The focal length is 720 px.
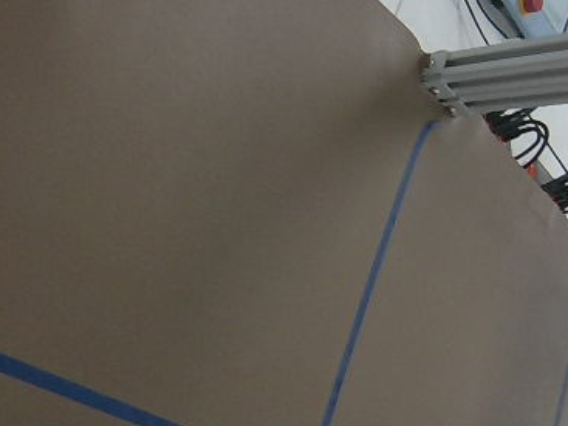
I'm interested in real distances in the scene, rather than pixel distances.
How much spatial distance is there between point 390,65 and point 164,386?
349mm

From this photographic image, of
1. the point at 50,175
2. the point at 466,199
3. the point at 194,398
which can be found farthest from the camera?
the point at 466,199

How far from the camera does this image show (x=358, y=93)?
24.68 inches

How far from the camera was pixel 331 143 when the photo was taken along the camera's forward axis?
0.605 m

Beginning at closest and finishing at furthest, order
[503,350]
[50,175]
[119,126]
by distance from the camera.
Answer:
[50,175]
[119,126]
[503,350]

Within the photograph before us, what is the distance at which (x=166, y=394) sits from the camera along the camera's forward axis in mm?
499

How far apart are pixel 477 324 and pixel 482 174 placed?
15.9cm

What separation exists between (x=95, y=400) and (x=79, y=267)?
8.7 centimetres

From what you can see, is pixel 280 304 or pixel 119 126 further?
pixel 280 304

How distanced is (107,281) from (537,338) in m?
0.570

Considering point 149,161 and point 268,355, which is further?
point 268,355

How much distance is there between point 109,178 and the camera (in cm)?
46.7

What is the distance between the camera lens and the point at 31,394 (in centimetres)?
43.4

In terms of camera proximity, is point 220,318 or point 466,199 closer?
point 220,318

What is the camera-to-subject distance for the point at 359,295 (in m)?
0.633

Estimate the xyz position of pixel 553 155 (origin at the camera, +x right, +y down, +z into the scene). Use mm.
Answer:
(404, -86, 1076)

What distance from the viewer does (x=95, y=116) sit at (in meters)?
0.459

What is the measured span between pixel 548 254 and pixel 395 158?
31.0 centimetres

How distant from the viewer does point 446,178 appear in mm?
718

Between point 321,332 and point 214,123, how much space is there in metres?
0.199

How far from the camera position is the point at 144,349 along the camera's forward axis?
0.487 metres

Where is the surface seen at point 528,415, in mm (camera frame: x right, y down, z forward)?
(284, 236, 833)

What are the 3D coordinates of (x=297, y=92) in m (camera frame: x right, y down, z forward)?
(0.011, -0.097, 0.578)
